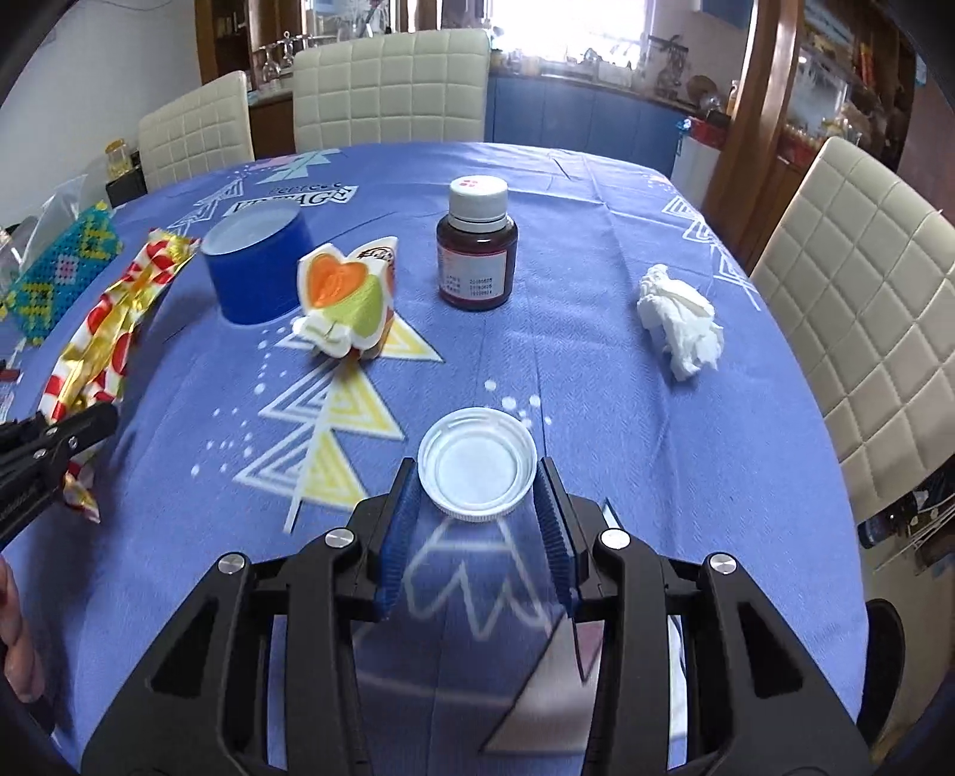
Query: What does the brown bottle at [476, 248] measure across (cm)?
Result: Edge to edge, the brown bottle at [476, 248] spans 4.2 cm.
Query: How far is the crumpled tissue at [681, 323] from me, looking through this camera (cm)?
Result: From the viewpoint of this photo, the crumpled tissue at [681, 323] is 16.1 cm away.
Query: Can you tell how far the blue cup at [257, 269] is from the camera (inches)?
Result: From where the picture was taken, the blue cup at [257, 269] is about 7.1 in away.
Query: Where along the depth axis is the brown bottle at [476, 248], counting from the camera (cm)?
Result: Seen from the camera, the brown bottle at [476, 248] lies at a depth of 17.7 cm.
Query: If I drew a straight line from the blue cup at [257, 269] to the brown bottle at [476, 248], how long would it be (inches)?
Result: As the crow flies, the blue cup at [257, 269] to the brown bottle at [476, 248] is 5.0 in.
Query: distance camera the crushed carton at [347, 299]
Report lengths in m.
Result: From the viewpoint of this photo, the crushed carton at [347, 299] is 0.162 m away.
